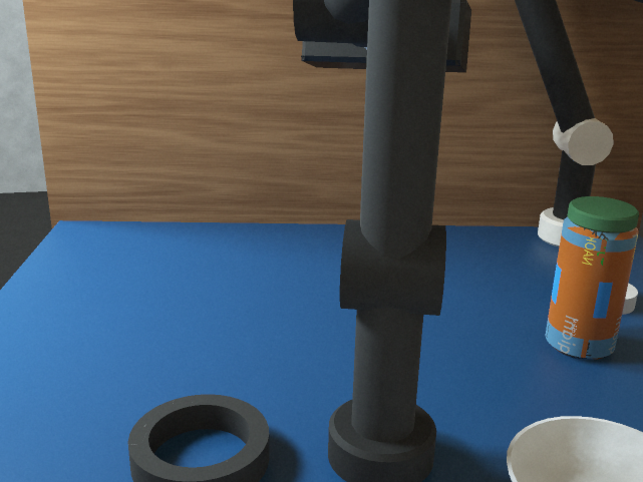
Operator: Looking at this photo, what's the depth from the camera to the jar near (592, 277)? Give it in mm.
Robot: 678 mm.
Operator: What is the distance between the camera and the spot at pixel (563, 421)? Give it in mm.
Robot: 575 mm.
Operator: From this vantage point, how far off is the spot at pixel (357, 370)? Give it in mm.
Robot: 533 mm.
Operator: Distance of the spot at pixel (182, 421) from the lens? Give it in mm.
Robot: 597 mm.
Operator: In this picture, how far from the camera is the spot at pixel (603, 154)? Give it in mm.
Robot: 931 mm.
